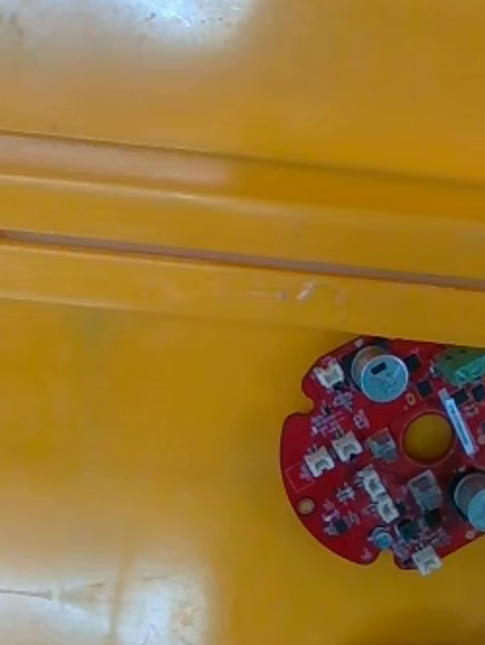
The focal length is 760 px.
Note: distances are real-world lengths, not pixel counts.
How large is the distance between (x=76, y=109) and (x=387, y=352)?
128 millimetres

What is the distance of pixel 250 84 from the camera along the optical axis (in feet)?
0.80

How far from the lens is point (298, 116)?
24.7cm

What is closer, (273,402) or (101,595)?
(273,402)

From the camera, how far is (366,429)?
0.866 ft

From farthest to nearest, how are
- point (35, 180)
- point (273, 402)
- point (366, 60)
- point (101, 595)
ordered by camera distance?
1. point (101, 595)
2. point (273, 402)
3. point (366, 60)
4. point (35, 180)

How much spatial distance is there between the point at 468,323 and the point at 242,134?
100 mm

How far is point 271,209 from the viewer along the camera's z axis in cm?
19.2

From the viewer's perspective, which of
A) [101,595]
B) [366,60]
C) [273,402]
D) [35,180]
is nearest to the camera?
[35,180]

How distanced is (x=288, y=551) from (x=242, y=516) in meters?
0.02

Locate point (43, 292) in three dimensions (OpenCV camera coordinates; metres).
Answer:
(-0.052, -0.008, 0.200)

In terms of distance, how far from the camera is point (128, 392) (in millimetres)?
275

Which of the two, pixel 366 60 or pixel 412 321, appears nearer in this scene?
pixel 412 321

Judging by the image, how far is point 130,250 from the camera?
0.654ft

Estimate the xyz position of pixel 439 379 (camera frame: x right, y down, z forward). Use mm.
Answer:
(69, 20, 263)

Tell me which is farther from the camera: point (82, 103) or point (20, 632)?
point (20, 632)

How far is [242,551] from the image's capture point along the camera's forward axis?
292 mm

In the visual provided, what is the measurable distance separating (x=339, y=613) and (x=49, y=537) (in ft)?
0.38

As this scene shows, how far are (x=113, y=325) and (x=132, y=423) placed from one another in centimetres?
3.8

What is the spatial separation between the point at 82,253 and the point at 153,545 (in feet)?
0.46

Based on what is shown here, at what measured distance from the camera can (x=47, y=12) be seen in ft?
0.79

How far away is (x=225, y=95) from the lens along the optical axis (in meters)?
0.25

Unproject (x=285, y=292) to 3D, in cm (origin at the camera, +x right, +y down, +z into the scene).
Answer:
(1.1, -0.8, 19.7)
